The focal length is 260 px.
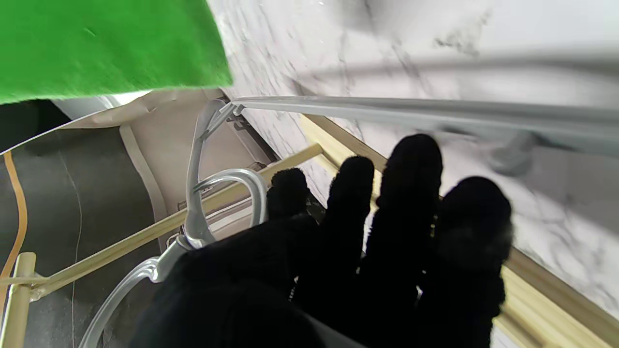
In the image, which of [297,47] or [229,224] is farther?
[229,224]

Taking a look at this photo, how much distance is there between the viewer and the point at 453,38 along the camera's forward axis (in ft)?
0.41

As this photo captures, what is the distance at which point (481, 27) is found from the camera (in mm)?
112

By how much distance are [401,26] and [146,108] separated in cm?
88.0

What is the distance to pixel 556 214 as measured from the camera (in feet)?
0.42

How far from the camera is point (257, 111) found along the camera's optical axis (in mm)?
595

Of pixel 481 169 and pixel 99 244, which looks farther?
pixel 99 244

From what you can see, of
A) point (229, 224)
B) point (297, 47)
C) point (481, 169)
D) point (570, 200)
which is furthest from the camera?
point (229, 224)

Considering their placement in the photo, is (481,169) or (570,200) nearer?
(570,200)

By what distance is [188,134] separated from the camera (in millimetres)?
776

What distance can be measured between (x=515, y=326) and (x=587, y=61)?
0.569 ft

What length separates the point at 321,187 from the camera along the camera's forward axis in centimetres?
47.9

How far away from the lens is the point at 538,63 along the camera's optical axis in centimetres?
10.2

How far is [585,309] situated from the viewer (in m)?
0.14

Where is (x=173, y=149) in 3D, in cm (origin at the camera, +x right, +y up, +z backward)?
(-36.7, 10.1, -74.2)

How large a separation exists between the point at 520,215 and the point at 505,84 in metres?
0.08

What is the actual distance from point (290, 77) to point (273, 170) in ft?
0.39

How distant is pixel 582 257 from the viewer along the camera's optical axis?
128 millimetres

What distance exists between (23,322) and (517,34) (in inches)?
16.51

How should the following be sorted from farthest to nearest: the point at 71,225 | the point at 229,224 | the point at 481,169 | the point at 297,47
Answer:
the point at 71,225 → the point at 229,224 → the point at 297,47 → the point at 481,169

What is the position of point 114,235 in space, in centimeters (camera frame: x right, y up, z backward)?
(-43.7, -11.7, -60.7)

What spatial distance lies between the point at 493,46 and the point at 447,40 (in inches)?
0.90

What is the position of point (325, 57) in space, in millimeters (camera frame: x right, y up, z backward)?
(19, 112, -233)
